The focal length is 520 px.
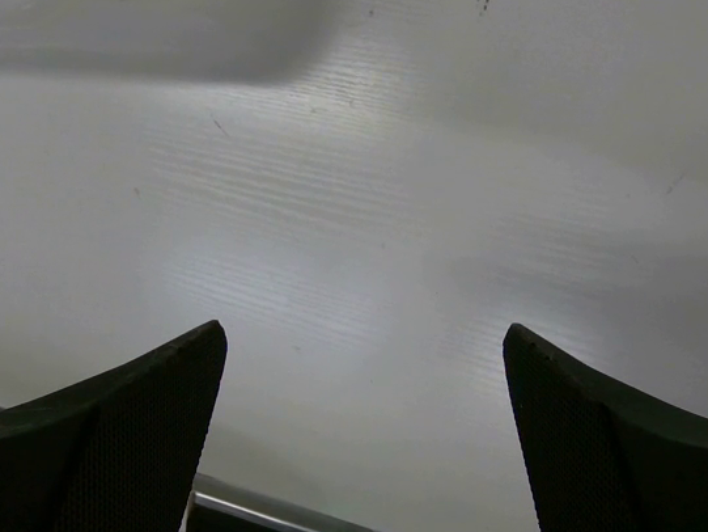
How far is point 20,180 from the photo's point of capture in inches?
13.68

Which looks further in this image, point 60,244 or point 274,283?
point 60,244

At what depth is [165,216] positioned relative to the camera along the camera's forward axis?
326 millimetres

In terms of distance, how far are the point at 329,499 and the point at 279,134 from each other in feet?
0.803

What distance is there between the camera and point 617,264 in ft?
0.856

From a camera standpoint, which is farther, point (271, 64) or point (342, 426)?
point (342, 426)

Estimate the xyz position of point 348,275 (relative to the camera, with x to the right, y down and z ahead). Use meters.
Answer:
(-0.003, 0.006, 0.304)

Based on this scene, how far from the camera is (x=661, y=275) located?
257mm

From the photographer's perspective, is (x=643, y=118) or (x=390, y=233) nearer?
(x=643, y=118)

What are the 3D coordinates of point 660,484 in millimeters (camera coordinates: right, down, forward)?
(38, 27, 62)

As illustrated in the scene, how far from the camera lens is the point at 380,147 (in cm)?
27.8

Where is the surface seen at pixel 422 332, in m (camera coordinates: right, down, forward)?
(0.040, 0.039, 0.301)

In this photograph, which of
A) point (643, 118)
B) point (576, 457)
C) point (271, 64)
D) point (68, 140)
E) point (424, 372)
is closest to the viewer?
point (576, 457)

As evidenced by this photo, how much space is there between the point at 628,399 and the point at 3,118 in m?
0.388

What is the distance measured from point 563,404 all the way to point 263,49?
0.821 feet

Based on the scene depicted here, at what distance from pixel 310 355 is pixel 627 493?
0.264 meters

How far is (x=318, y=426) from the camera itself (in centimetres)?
33.9

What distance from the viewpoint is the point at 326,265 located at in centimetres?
30.5

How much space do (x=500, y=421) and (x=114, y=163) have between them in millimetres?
284

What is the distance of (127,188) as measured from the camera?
0.327 metres

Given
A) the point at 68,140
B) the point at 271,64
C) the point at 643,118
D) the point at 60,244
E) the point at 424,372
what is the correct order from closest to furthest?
the point at 643,118 < the point at 271,64 < the point at 424,372 < the point at 68,140 < the point at 60,244

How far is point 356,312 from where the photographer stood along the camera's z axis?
309 mm

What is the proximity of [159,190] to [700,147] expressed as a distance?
299 mm
